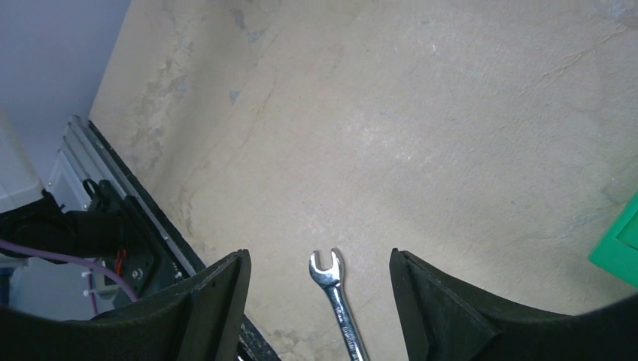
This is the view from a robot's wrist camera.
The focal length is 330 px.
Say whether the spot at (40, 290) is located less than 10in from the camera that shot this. No.
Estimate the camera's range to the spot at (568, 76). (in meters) I'd estimate 0.204m.
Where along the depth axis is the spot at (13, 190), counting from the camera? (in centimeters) Looks like 32.9cm.
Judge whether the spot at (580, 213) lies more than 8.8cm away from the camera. Yes.
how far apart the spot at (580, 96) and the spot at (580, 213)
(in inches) roughly 2.8in
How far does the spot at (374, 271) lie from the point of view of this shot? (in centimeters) Depth: 26.2cm.
